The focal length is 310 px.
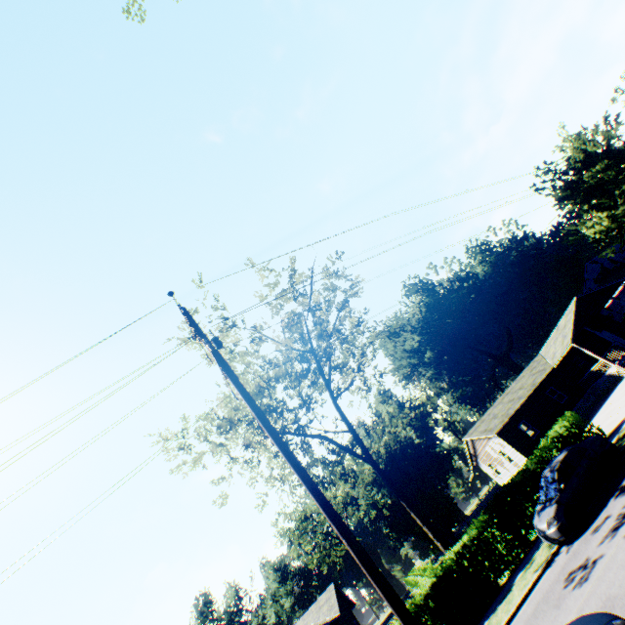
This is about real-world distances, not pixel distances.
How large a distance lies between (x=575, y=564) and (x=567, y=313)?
30.1 meters

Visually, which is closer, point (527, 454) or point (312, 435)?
point (312, 435)

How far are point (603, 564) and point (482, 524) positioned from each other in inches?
329

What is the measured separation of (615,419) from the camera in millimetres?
18953

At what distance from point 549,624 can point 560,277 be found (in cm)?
8087

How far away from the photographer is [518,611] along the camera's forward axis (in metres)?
11.1

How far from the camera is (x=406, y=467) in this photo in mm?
53562

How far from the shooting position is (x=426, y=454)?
5447 cm

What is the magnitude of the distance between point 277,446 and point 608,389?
36663 mm

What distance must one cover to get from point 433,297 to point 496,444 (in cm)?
3456

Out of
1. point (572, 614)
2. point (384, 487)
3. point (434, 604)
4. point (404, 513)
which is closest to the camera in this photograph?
point (572, 614)

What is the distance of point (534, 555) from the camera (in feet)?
44.0

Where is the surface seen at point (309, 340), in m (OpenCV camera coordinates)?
(-0.25, 2.06, 23.17)

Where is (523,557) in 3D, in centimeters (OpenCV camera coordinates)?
(1015, 1174, 1500)

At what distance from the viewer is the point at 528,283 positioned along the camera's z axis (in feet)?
199

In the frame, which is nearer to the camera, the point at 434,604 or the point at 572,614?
the point at 572,614

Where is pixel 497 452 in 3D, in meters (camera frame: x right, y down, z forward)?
(19.02, 14.41, 32.12)

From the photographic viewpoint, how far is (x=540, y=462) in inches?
663

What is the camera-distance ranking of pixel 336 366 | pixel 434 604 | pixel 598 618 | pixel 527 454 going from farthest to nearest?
pixel 527 454 > pixel 336 366 > pixel 434 604 > pixel 598 618

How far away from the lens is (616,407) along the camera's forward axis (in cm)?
2106

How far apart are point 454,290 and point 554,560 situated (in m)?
54.0

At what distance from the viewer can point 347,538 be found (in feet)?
17.7

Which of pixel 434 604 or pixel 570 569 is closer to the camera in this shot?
pixel 570 569
